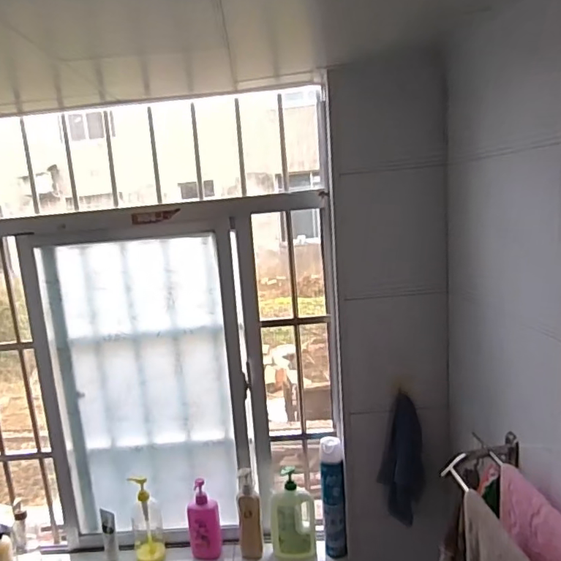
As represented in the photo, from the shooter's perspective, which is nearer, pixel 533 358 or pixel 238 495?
pixel 533 358

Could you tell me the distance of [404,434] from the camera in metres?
1.335

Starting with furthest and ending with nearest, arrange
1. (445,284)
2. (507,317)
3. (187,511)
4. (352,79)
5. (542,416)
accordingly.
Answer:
1. (187,511)
2. (445,284)
3. (352,79)
4. (507,317)
5. (542,416)

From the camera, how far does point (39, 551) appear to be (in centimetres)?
153.9

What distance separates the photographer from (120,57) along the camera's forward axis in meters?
1.395

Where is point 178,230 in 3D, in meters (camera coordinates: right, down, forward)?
(-0.282, -0.135, 1.442)

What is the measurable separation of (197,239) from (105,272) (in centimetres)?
28.0

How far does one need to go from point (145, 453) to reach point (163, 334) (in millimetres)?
384

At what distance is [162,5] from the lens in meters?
1.348

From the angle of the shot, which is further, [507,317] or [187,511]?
[187,511]

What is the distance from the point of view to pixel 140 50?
1384 mm

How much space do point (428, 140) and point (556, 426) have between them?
2.223 ft

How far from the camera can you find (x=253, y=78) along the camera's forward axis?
141.1 centimetres

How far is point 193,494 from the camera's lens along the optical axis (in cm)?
150.2

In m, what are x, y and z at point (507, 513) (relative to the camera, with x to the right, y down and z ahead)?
(0.399, 0.414, 0.944)

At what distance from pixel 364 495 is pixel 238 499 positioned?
1.566 feet

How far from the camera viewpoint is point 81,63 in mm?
1393

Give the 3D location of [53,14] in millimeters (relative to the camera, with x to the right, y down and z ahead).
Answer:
(-573, -665, 1333)

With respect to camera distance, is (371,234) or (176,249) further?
(176,249)

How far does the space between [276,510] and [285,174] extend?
3.089 ft

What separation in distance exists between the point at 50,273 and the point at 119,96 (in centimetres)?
52.1

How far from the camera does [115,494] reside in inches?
61.20

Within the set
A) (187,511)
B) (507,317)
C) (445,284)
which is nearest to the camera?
(507,317)
